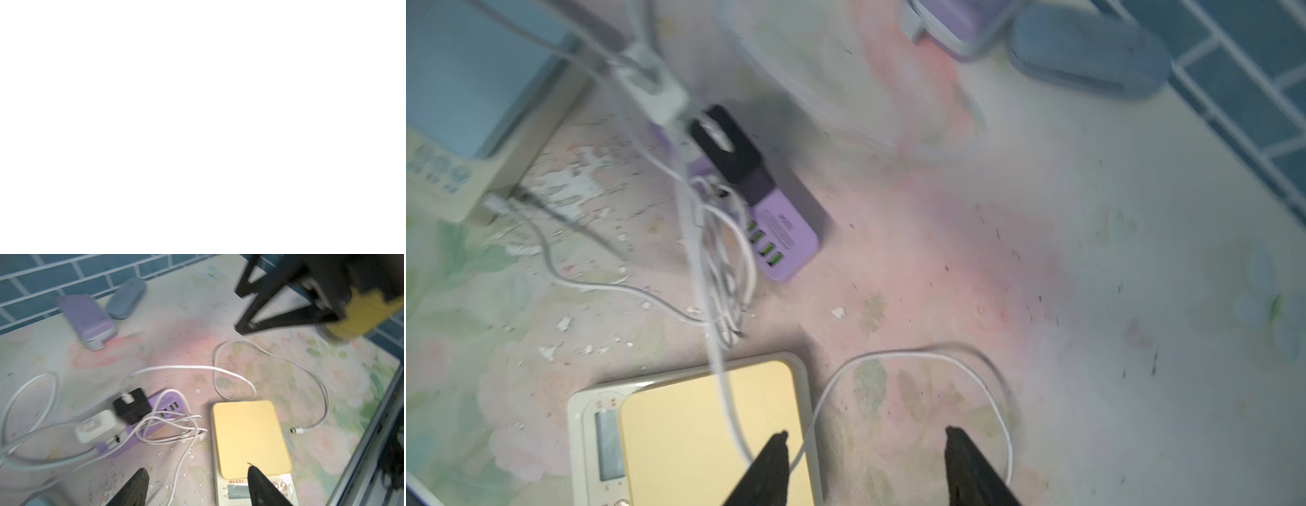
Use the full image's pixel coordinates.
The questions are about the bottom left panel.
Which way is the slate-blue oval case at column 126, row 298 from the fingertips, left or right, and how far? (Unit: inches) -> Left: 7.4 inches.
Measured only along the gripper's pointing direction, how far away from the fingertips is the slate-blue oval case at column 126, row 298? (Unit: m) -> 0.374 meters.
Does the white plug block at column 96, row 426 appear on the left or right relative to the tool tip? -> Left.
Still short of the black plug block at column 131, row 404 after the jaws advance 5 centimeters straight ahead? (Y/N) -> Y.
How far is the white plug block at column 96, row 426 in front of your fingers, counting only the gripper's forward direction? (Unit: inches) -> 3.2 inches.
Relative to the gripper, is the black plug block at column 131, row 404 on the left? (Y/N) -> Y.
